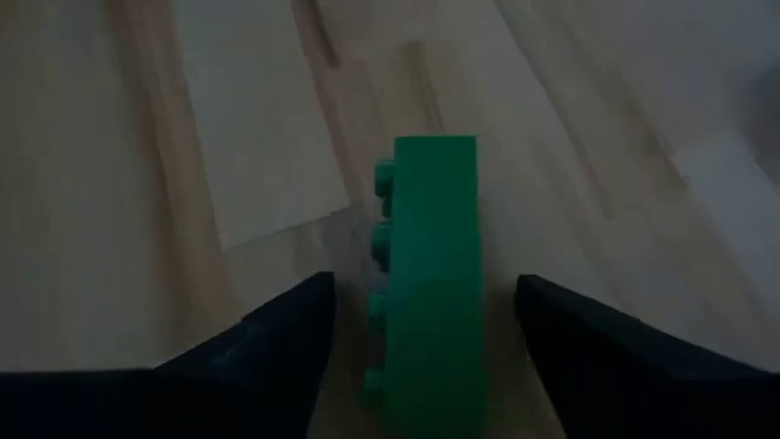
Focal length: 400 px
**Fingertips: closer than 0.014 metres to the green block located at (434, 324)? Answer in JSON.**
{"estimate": false}

